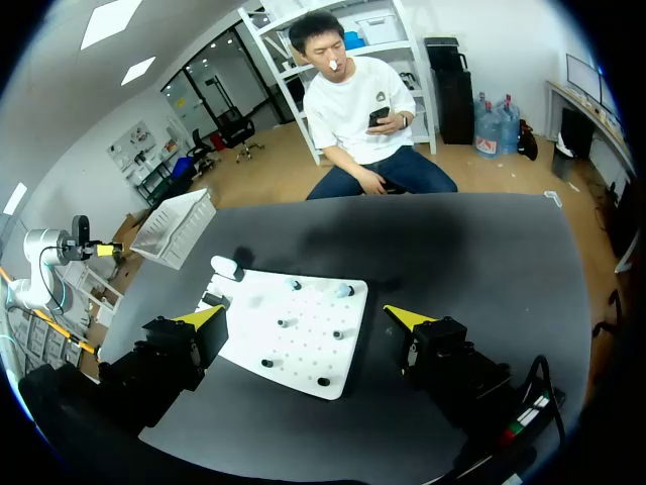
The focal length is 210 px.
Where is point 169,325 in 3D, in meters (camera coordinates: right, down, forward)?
(-0.057, 0.036, 0.066)

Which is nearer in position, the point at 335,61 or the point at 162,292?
the point at 162,292

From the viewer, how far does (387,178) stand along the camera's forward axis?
0.869 m

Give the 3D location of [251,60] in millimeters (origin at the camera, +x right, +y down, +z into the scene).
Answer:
(-1049, -3092, 2713)

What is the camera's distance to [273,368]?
23.7 centimetres

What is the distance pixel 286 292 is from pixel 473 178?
1615 mm

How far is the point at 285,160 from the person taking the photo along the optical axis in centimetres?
251.4

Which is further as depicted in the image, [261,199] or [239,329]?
[261,199]

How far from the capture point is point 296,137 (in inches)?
115.08

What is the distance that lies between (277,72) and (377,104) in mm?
1146

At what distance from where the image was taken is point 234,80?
11.127 feet

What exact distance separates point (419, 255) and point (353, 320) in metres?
0.130

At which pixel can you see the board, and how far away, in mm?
(304, 365), 227 mm

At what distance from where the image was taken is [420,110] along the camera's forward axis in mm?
1489

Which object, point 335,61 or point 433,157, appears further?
point 433,157

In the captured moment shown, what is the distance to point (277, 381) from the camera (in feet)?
0.730

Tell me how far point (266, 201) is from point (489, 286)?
1988 mm

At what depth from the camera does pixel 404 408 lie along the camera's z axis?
0.155m
